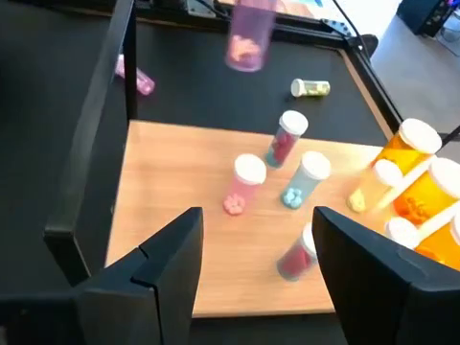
Suppose a detector swapped the horizontal pixel positions of the white cap at pixel column 420, row 135 and the pink bottle at pixel column 249, row 166, with x growing rightward. Would the x-value it gives the pink bottle at pixel column 249, row 166 be too small or too large?
Answer: Too large
If an object at the centre and the white cap at pixel column 420, row 135 were listed from right to left, would the white cap at pixel column 420, row 135 be listed after or before the centre object?
Answer: Before
